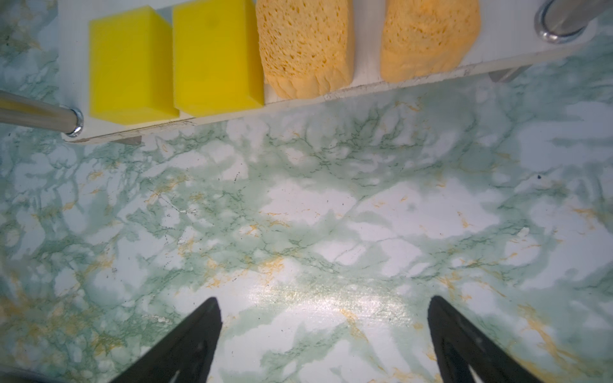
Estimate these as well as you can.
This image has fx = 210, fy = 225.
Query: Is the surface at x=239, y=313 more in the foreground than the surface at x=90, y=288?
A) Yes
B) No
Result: A)
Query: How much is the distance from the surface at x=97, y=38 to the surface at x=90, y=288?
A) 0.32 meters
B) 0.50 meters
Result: A)
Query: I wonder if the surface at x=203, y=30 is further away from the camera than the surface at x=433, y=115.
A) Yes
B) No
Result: B)
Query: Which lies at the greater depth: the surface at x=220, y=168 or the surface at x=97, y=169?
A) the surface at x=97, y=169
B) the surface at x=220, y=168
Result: A)
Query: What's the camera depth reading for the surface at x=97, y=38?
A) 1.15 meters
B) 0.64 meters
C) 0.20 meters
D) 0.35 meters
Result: C)
